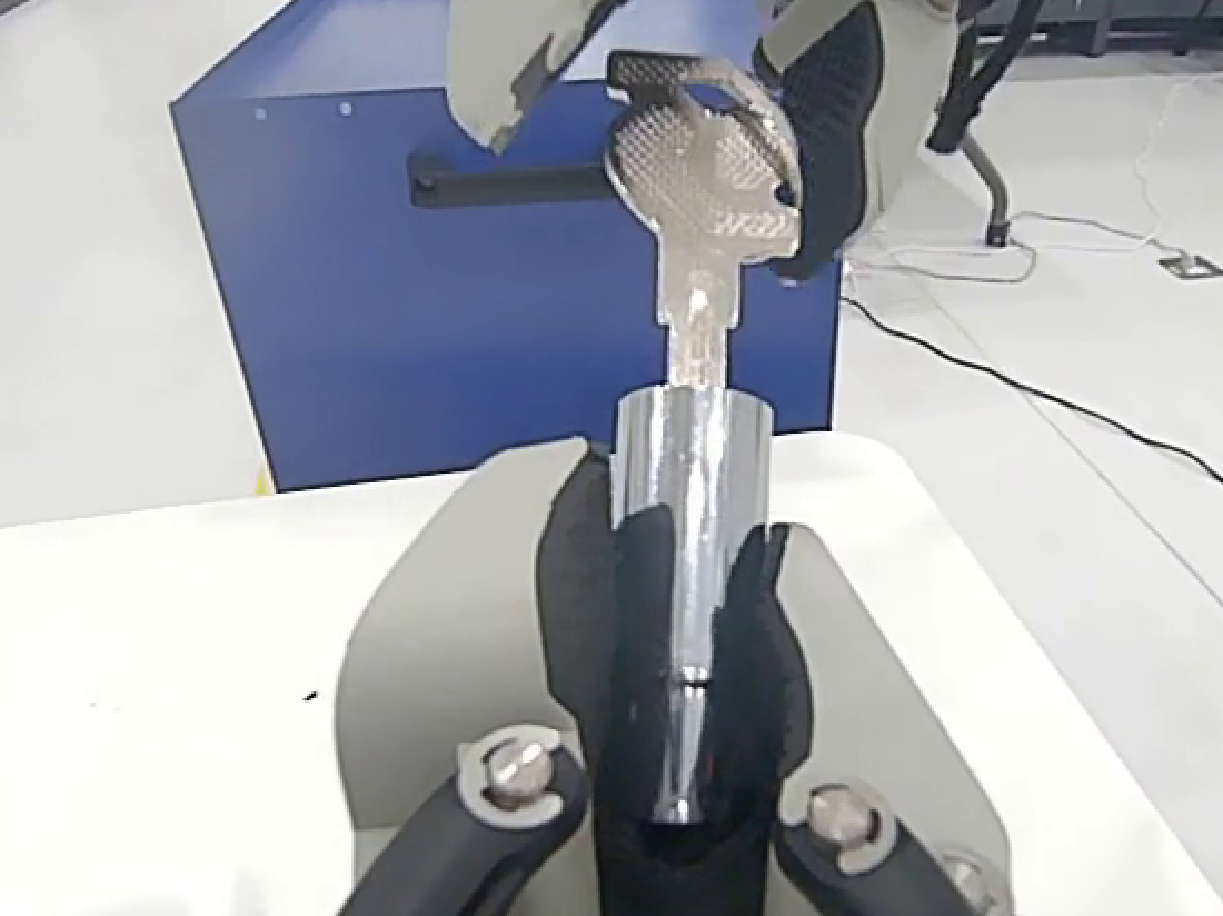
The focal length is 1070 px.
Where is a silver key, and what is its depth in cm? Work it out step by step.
Position in the image: (708, 174)
Opposite edges: (639, 220), (799, 220)
Size in the image = 799 - 639 = 160 px
Physical size ≈ 2.3 cm
Depth = focal length · physical size / size in the image = 1070 · 2.3 / 160 = 15.4 cm
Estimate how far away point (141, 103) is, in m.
3.781
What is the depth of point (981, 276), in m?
2.488
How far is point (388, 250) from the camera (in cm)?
66.0
